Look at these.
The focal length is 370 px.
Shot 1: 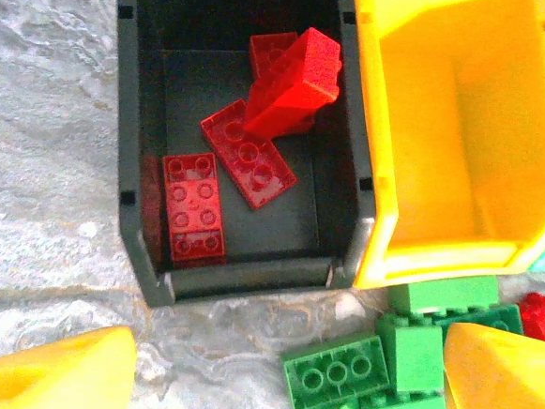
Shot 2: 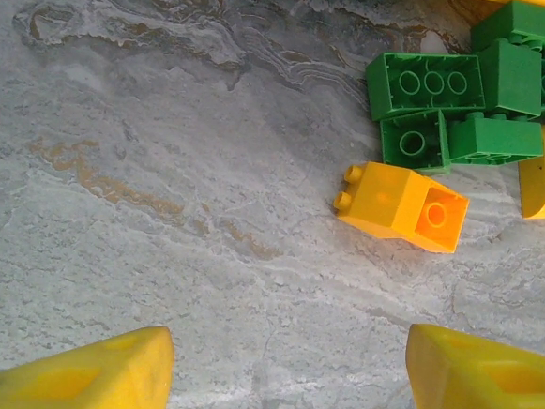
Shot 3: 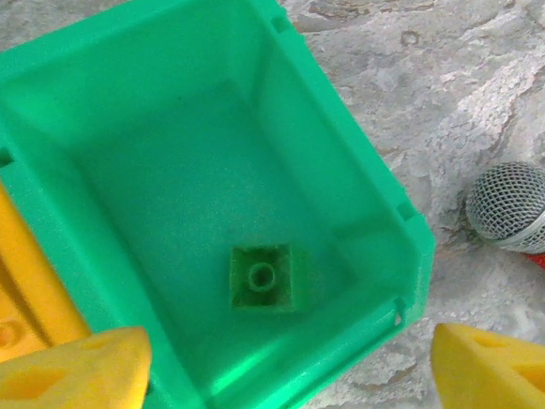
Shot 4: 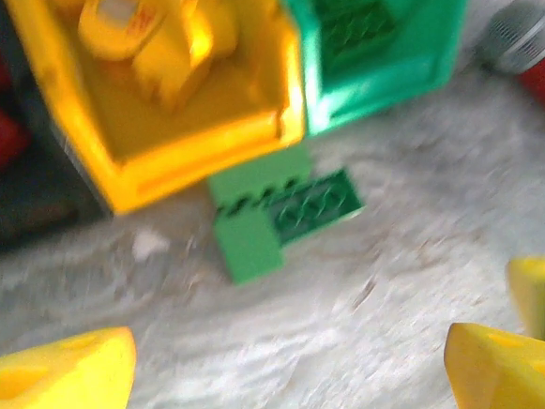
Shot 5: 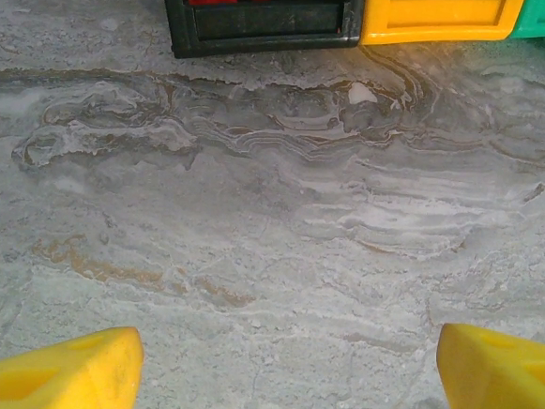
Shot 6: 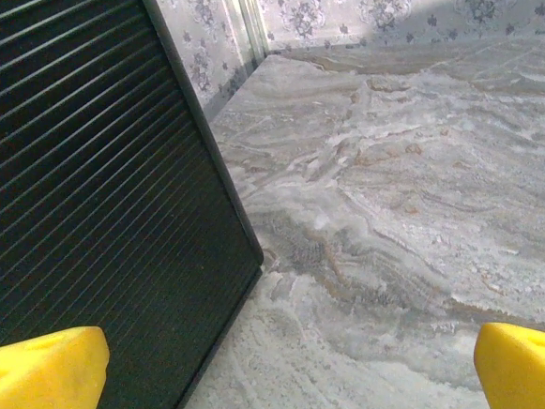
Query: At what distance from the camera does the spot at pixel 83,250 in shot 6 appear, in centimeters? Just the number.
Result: 13.2
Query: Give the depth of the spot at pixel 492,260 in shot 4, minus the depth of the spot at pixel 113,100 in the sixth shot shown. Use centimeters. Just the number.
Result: 14.2
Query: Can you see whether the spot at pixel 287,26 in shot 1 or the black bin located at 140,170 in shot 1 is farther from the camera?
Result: spot at pixel 287,26 in shot 1
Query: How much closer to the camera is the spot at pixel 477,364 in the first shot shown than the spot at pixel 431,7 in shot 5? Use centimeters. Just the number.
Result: 16.3
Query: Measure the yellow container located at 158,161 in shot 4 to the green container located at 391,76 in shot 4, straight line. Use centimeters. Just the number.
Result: 15.7
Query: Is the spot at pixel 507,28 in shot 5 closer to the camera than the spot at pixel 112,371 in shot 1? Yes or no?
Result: no
